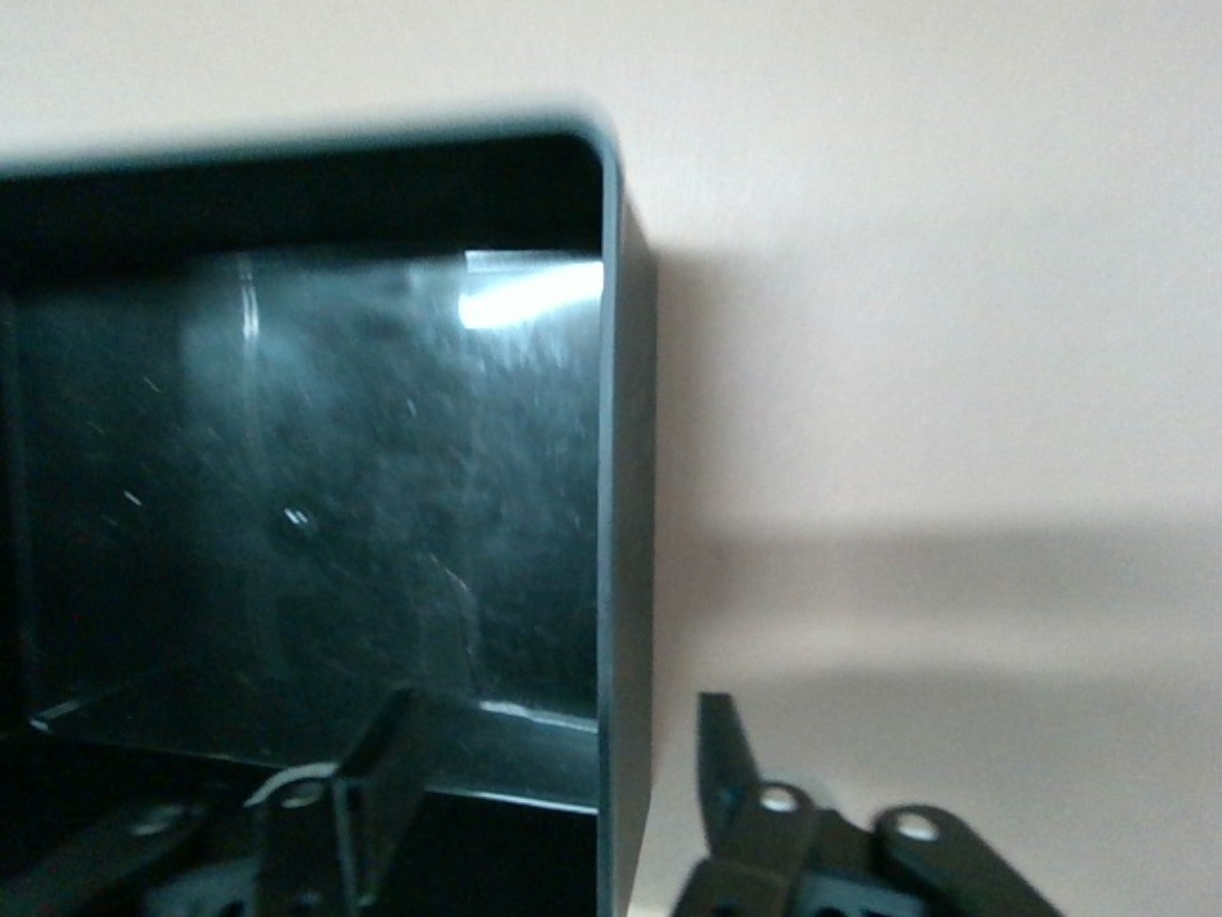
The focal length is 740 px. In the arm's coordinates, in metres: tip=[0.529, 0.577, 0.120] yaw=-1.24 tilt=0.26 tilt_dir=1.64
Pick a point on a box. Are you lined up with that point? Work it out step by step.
Box: pixel (329, 383)
Going straight down, the gripper lands at: (641, 634)
Offset right in the image ≈ -0.132 m
Offset up in the image ≈ 0.087 m
Image right, in the arm's axes = (cos(yaw), sin(yaw)) = (cos(-1.24), sin(-1.24)) = (0.325, -0.946)
Image up, in the arm's axes = (-sin(yaw), cos(yaw)) = (0.946, 0.325)
Move = offset right × image right + offset up × image up = -0.132 × (0.325, -0.946) + 0.087 × (0.946, 0.325) = (0.039, 0.153) m
New position = tip + move = (0.529, 0.577) + (0.039, 0.153) = (0.568, 0.730) m
Distance to move = √(0.039² + 0.153²) = 0.158 m
Lined up (within 0.02 m)? 0.158 ≥ 0.02, so no
